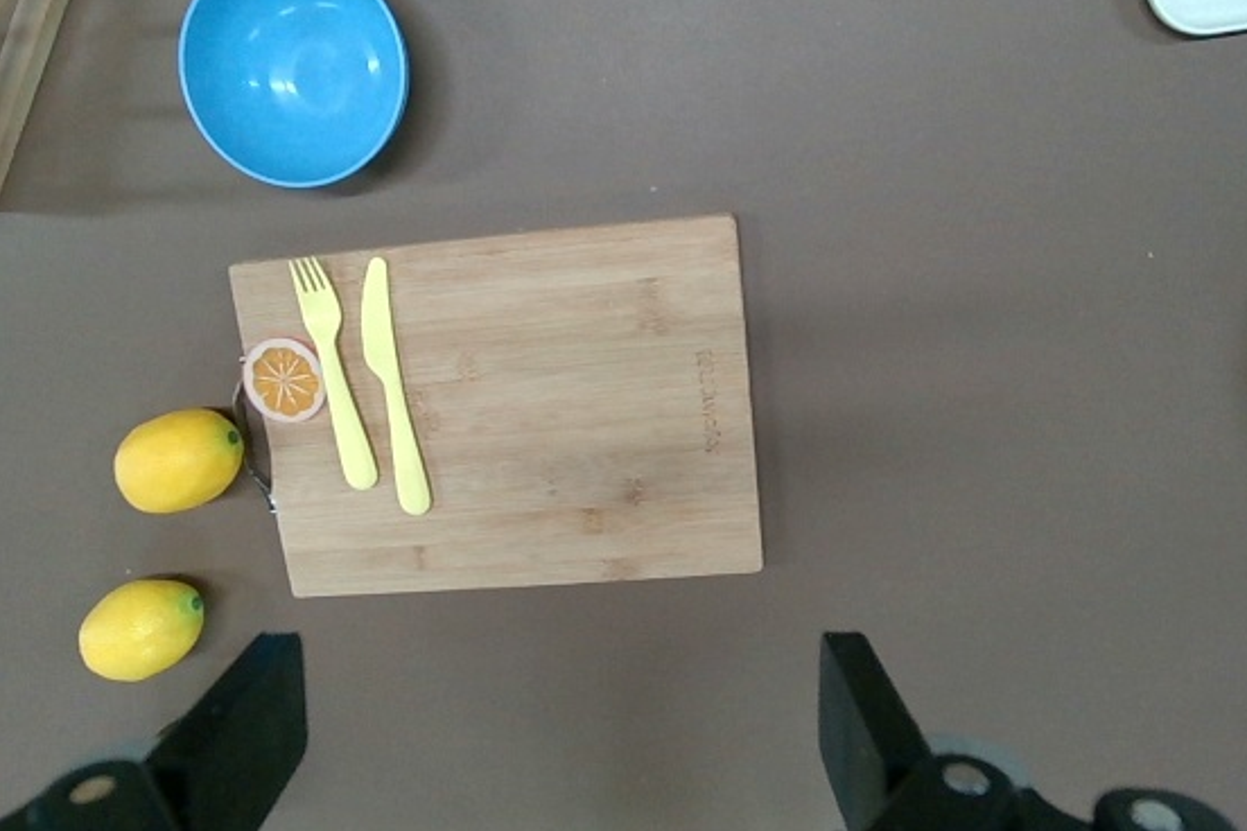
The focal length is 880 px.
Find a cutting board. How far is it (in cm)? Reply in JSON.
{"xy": [511, 400], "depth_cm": 57.6}
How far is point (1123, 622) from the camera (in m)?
0.581
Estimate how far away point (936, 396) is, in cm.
56.2
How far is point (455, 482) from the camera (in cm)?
59.0
